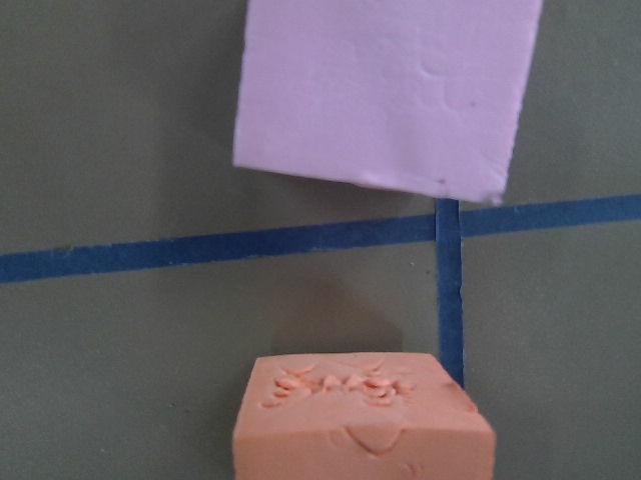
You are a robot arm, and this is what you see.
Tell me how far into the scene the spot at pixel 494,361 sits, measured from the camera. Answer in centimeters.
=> 18.3 cm.
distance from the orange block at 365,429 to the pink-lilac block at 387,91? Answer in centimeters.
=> 7.9 cm.
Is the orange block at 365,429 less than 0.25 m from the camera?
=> Yes.
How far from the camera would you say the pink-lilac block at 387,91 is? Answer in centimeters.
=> 10.3 cm.
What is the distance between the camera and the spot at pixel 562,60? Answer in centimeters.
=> 16.4 cm.
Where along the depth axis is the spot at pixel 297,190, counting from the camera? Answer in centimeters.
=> 16.2 cm.
